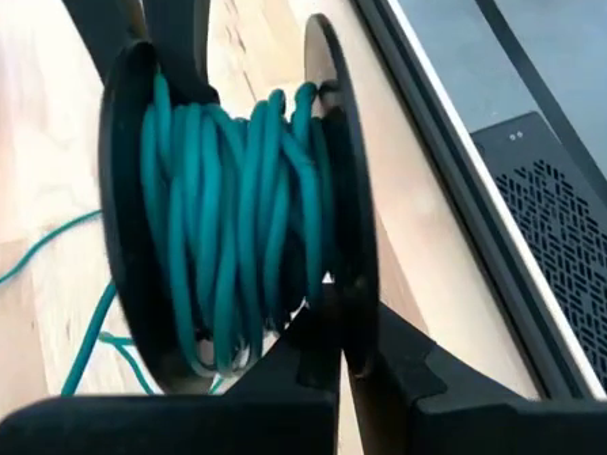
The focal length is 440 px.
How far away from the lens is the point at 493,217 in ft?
0.94

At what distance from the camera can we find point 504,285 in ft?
0.90

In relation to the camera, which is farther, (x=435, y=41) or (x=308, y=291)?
(x=435, y=41)

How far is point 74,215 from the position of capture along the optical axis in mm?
274

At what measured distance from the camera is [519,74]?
1.41 meters

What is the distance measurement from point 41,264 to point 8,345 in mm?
48

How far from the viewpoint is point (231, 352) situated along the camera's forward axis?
88 millimetres

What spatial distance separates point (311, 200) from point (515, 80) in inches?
60.89

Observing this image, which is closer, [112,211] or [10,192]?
[112,211]

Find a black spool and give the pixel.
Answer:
(124, 212)

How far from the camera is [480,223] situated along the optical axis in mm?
286

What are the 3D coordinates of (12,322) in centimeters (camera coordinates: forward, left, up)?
(24.6, 16.5, -5.4)

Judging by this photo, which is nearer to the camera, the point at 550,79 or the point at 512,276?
the point at 512,276

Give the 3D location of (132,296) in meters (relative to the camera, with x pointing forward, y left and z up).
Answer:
(0.079, 0.031, -0.013)

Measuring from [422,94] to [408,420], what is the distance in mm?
301

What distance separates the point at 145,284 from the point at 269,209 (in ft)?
0.09

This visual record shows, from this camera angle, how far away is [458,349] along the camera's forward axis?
0.27m

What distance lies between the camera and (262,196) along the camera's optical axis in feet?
0.27
